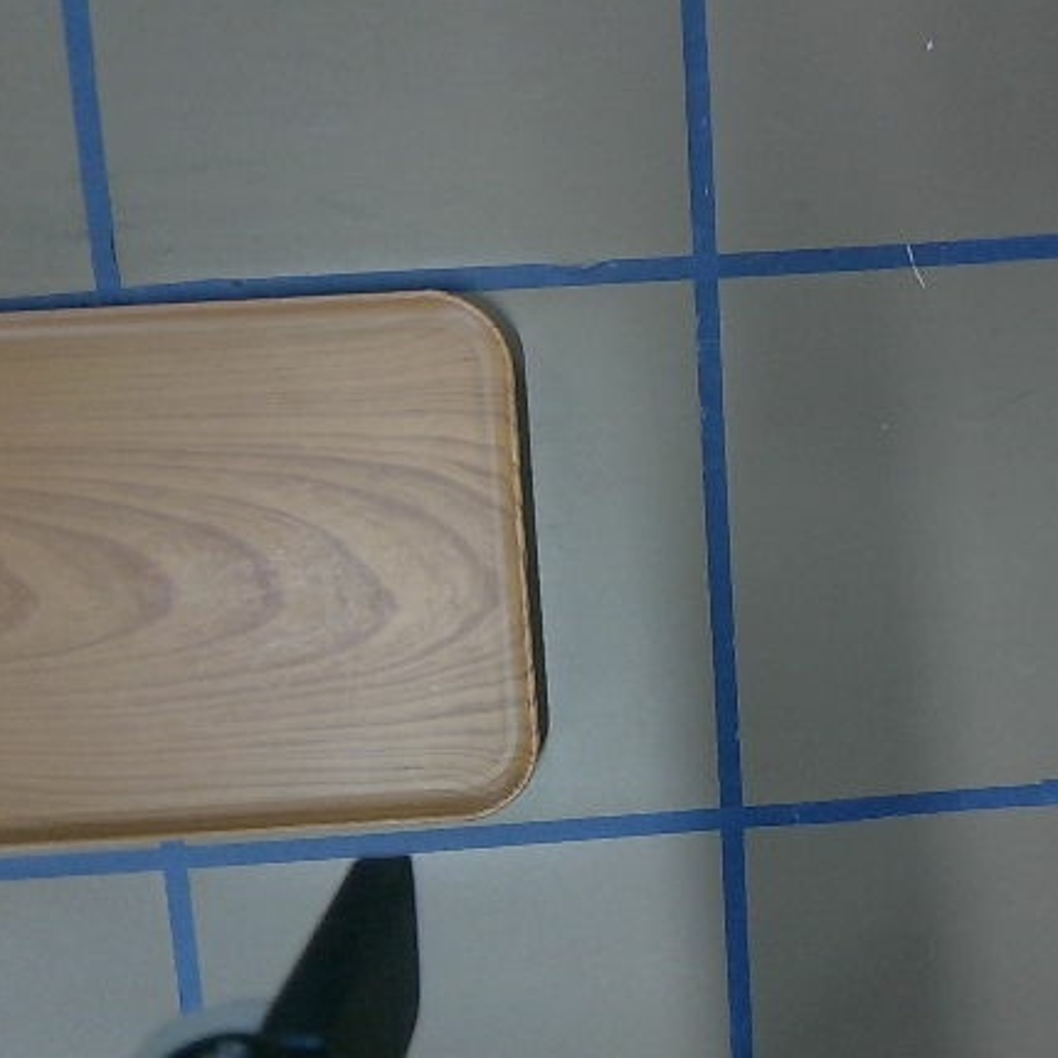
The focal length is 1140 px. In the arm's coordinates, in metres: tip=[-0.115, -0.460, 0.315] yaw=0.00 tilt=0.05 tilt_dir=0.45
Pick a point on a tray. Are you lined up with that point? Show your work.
Tray: pixel (203, 558)
Where the gripper would land: (664, 536)
Error right in the picture ~ -0.194 m
Error up in the picture ~ -0.004 m
Picture right, in the arm's axes = (cos(yaw), sin(yaw)) = (cos(0.00), sin(0.00)) = (1.000, 0.000)
Picture up, in the arm's axes = (-sin(yaw), cos(yaw)) = (0.000, 1.000)
Move = error right * picture right + error up * picture up = -0.194 * (1.000, 0.000) + (-0.004) * (0.000, 1.000) = (-0.194, -0.004) m
Goal = tip + move = (-0.115, -0.460) + (-0.194, -0.004) = (-0.309, -0.464) m
Distance to move = sqrt((-0.194)**2 + (-0.004)**2) = 0.194 m
Lined up (within 0.02 m)? 0.194 >= 0.02, so no
